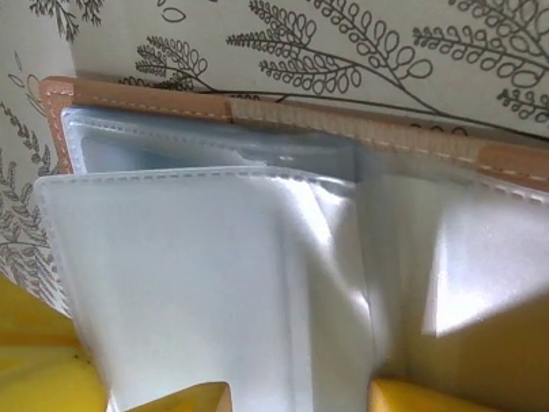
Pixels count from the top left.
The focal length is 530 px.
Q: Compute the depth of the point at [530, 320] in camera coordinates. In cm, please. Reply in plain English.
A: The depth of the point at [530, 320] is 6.7 centimetres.
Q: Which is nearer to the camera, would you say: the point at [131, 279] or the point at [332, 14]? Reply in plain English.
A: Of the point at [131, 279] and the point at [332, 14], the shallower in depth is the point at [332, 14].
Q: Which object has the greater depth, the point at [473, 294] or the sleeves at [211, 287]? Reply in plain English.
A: Seen from the camera, of the point at [473, 294] and the sleeves at [211, 287] the further one is the sleeves at [211, 287].
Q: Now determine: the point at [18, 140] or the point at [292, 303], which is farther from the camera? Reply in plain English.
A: Ranking the point at [18, 140] and the point at [292, 303] by depth, the farther comes out as the point at [18, 140].
